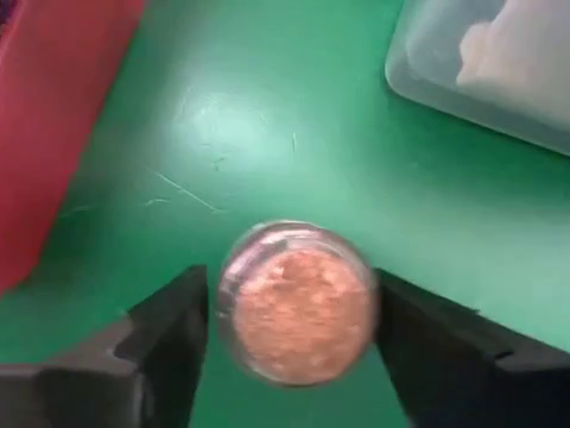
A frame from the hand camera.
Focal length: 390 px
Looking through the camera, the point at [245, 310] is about 96mm away.
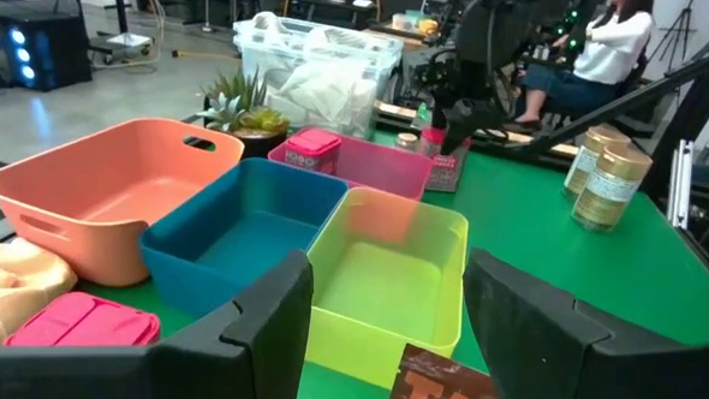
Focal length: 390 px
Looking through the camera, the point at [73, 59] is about 3539mm away.
